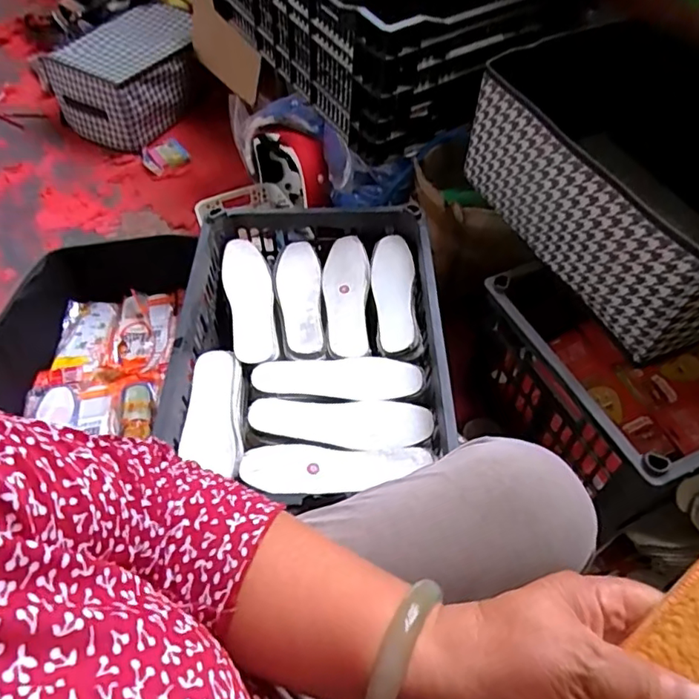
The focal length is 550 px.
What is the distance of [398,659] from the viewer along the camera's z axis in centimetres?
25.2

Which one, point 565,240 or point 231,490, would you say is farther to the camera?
point 565,240

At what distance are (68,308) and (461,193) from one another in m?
0.76

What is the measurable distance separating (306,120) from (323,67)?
0.596 feet

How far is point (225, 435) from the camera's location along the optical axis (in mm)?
697

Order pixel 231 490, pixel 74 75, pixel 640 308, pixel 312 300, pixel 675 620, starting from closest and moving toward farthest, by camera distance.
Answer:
pixel 675 620, pixel 231 490, pixel 640 308, pixel 312 300, pixel 74 75

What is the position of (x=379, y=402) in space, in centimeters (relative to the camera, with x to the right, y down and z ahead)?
(3.9, 6.8, 71.5)

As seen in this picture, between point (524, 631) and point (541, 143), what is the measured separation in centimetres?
60.8

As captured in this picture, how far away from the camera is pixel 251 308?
2.971ft

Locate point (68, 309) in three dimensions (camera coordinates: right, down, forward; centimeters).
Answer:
(-53.0, -7.5, 104.7)

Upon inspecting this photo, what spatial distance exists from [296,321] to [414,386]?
0.20 meters

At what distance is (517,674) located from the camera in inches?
9.20

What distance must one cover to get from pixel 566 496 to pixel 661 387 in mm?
600

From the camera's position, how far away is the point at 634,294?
0.65 metres

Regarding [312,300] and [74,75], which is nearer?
[312,300]

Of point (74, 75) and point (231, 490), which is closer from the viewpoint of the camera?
point (231, 490)

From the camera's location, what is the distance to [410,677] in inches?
9.75

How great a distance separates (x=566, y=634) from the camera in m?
0.24

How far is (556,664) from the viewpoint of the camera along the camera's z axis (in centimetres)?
23.0

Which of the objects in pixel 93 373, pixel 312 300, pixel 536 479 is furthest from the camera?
pixel 93 373

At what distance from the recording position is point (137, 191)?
1.41m

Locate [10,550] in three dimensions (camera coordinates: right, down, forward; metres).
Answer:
(-0.115, 0.068, 0.188)

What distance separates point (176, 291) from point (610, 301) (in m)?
0.75
